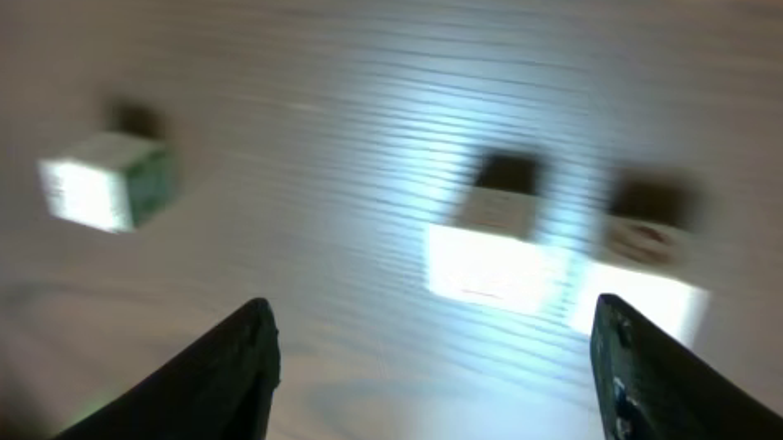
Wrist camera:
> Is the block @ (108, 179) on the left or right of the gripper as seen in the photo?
left
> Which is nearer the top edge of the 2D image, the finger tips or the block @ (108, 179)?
the block @ (108, 179)
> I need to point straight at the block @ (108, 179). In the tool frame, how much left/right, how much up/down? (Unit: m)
0.126 metres to the left and 0.029 metres down
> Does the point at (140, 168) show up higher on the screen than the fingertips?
yes
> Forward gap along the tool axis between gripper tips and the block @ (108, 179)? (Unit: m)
0.113 metres
